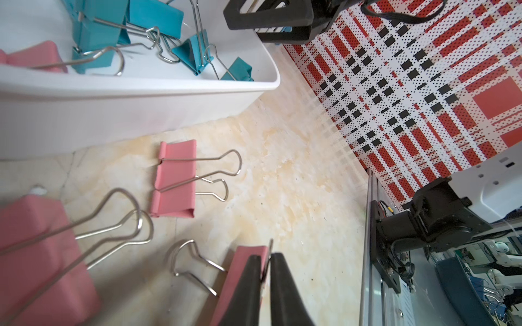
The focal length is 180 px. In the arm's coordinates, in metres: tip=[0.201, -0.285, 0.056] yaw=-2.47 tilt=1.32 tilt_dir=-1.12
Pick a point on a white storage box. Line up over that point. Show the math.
White storage box: pixel (64, 112)
Going straight down, the gripper lands at: (216, 282)
Error right in the image ≈ -0.100 m
Error up in the image ≈ 0.030 m
Image right, in the arm's axes = (cos(yaw), sin(yaw)) = (cos(-2.47), sin(-2.47)) = (-0.783, -0.622)
Image up, in the arm's axes = (-sin(yaw), cos(yaw)) = (0.622, -0.783)
Move = error right × image right + error up × image up = -0.100 × (-0.783, -0.622) + 0.030 × (0.622, -0.783) = (0.097, 0.039) m
New position = tip + move = (0.201, -0.285) + (0.097, 0.039) = (0.298, -0.246) m
Length of the move = √(0.097² + 0.039²) = 0.105 m
Lined up before moving (within 0.02 m)? 0.105 ≥ 0.02, so no
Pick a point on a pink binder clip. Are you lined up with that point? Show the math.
Pink binder clip: pixel (174, 194)
Going straight down, the gripper lands at: (216, 282)
Error right in the image ≈ -0.046 m
Error up in the image ≈ 0.038 m
Image right, in the arm's axes = (cos(yaw), sin(yaw)) = (cos(-2.47), sin(-2.47)) = (-0.783, -0.622)
Image up, in the arm's axes = (-sin(yaw), cos(yaw)) = (0.622, -0.783)
Move = error right × image right + error up × image up = -0.046 × (-0.783, -0.622) + 0.038 × (0.622, -0.783) = (0.060, -0.001) m
New position = tip + move = (0.201, -0.285) + (0.060, -0.001) = (0.261, -0.286) m
Length of the move = √(0.060² + (-0.001)²) = 0.060 m
Lined up (within 0.02 m)? 0.060 ≥ 0.02, so no
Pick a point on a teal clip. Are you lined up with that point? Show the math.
Teal clip: pixel (240, 69)
Going straight down, the gripper lands at: (216, 282)
Error right in the image ≈ -0.038 m (as if seen from straight overhead; perspective puts the point's pixel right of the landing spot)
Error up in the image ≈ 0.162 m
Image right, in the arm's axes = (cos(yaw), sin(yaw)) = (cos(-2.47), sin(-2.47)) = (-0.783, -0.622)
Image up, in the arm's axes = (-sin(yaw), cos(yaw)) = (0.622, -0.783)
Move = error right × image right + error up × image up = -0.038 × (-0.783, -0.622) + 0.162 × (0.622, -0.783) = (0.131, -0.103) m
New position = tip + move = (0.201, -0.285) + (0.131, -0.103) = (0.332, -0.388) m
Length of the move = √(0.131² + (-0.103)²) = 0.167 m
Lined up (within 0.02 m)? 0.167 ≥ 0.02, so no
